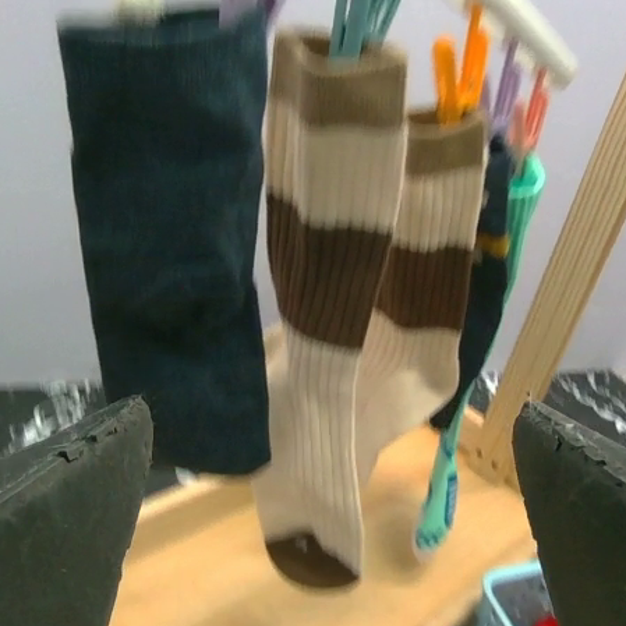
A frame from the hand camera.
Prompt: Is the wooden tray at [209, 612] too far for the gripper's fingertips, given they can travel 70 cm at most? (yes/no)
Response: No.

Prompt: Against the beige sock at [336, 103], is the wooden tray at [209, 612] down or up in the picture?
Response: Down.

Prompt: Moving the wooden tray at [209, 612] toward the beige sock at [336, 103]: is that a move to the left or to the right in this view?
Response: Right.

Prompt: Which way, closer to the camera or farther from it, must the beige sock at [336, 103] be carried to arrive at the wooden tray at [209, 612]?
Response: Farther.

